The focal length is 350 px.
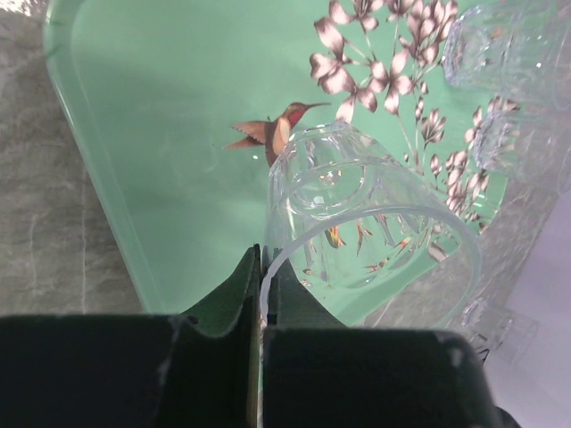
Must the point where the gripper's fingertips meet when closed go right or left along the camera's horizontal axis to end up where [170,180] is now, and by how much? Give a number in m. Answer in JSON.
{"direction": "left", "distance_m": 0.059}

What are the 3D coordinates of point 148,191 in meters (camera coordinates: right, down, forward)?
(-0.075, -0.014, 0.193)

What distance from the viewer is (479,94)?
0.358 metres

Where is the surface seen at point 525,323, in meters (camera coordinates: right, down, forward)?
(0.514, 0.229, 0.737)

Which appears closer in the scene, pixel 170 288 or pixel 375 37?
pixel 170 288

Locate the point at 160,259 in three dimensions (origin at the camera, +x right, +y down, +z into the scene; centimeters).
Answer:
(-7.6, 2.7, 21.2)

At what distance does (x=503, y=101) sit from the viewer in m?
0.397

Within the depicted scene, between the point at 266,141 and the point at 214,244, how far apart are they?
7.6 cm

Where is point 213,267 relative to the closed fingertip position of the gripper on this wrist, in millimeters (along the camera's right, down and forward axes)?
(-42, 17, 89)

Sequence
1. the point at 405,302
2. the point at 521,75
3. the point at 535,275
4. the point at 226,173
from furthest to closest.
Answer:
1. the point at 535,275
2. the point at 405,302
3. the point at 521,75
4. the point at 226,173

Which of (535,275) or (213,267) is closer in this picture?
(213,267)

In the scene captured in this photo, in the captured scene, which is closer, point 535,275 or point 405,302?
point 405,302

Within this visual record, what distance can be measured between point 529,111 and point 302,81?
1.118 feet

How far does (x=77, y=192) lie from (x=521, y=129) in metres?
0.461

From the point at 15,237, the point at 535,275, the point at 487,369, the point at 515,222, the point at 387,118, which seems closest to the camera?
the point at 15,237

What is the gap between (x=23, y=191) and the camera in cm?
16.2

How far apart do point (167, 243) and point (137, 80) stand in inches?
3.66

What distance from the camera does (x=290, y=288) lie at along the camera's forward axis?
0.099m

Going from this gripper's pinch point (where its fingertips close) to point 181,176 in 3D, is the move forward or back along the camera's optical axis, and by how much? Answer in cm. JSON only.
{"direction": "forward", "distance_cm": 5.2}

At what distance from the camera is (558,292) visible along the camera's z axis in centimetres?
69.8

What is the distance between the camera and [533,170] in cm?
43.9

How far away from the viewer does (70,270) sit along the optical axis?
0.187 meters

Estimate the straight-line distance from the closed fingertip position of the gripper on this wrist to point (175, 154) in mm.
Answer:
88

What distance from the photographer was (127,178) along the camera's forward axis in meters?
0.184

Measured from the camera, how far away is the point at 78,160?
171 mm

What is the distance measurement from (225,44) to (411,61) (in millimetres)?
165

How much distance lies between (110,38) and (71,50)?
0.057 feet
